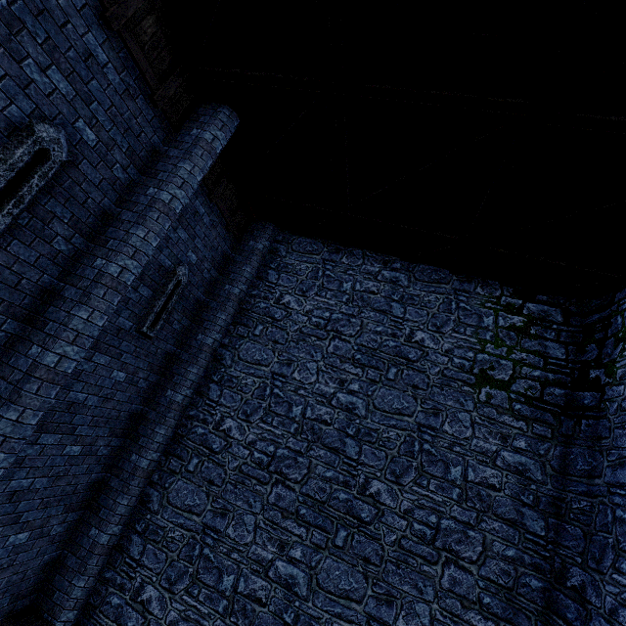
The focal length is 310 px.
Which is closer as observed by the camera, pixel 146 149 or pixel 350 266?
pixel 146 149

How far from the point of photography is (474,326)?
7.48 meters

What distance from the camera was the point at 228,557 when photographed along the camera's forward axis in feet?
20.5

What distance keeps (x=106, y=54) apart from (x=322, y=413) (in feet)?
23.8

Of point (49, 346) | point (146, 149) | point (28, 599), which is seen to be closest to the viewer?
point (49, 346)

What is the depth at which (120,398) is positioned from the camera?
21.7ft

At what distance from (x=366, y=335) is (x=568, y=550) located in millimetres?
5232

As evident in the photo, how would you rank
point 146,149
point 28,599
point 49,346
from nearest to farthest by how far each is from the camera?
1. point 49,346
2. point 146,149
3. point 28,599

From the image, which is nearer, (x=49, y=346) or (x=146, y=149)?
(x=49, y=346)

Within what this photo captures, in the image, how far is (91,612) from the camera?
20.3 ft

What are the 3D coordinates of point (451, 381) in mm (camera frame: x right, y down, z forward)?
(3114, 1552, 7043)

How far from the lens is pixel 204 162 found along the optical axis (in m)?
5.73

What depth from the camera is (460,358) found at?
23.7 feet

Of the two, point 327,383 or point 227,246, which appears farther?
point 227,246

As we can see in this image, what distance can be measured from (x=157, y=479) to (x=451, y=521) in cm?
622

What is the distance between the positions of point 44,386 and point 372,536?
6.12 m

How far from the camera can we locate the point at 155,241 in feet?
17.1

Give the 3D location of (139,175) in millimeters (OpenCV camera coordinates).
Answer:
(-3055, -2418, 5508)

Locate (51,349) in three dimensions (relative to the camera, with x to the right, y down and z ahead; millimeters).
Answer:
(-3618, 507, 4328)

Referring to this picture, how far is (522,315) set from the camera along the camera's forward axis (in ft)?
24.4

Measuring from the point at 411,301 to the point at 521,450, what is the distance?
3.88 m

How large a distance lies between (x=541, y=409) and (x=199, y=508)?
754cm

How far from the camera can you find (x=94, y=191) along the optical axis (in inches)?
192
